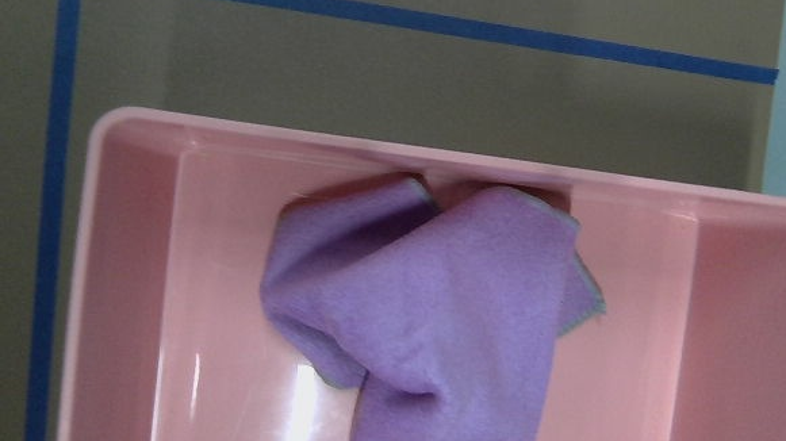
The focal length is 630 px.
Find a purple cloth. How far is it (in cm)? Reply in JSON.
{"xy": [434, 310], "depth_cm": 29.3}
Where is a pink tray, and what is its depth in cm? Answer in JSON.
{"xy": [683, 422], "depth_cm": 37.0}
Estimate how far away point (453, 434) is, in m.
0.297
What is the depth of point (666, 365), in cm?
37.6
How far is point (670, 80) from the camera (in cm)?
36.8
